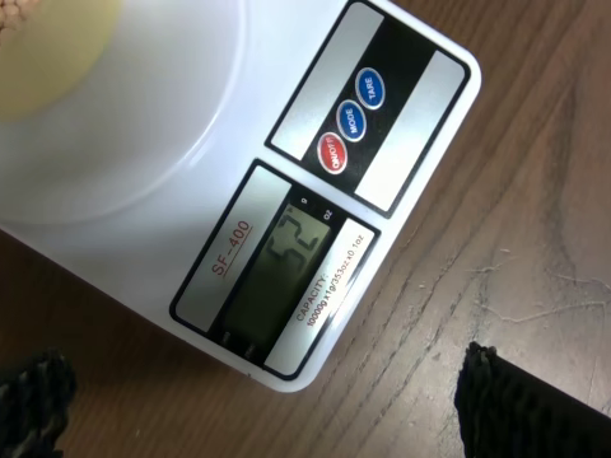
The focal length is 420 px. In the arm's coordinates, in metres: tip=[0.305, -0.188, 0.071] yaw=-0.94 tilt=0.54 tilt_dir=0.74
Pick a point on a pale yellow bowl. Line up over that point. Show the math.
Pale yellow bowl: pixel (35, 69)
Going straight down, the gripper lands at: (276, 331)
Error right in the picture ≈ -0.066 m
Error up in the picture ≈ 0.081 m
Picture right, in the arm's axes = (cos(yaw), sin(yaw)) = (cos(-0.94), sin(-0.94)) = (0.590, -0.808)
Picture up, in the arm's axes = (-sin(yaw), cos(yaw)) = (0.808, 0.590)
Move = error right × picture right + error up × picture up = -0.066 × (0.590, -0.808) + 0.081 × (0.808, 0.590) = (0.027, 0.101) m
New position = tip + move = (0.305, -0.188) + (0.027, 0.101) = (0.332, -0.087) m
Length of the move = √(0.027² + 0.101²) = 0.105 m
Already lined up (within 0.02 m)? 0.105 ≥ 0.02, so no
